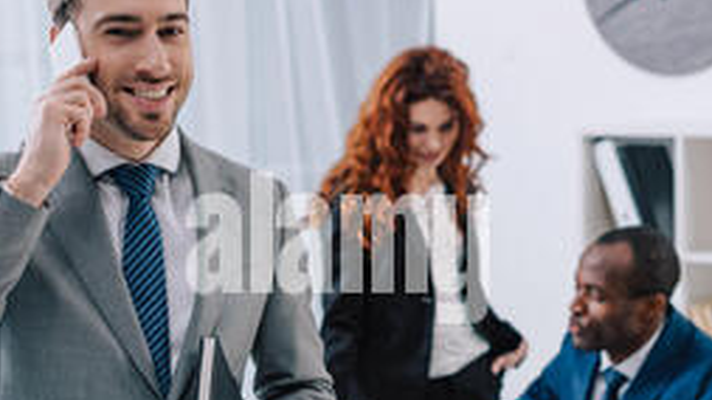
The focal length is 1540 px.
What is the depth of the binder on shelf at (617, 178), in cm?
446.9
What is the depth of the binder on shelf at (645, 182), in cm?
440.6
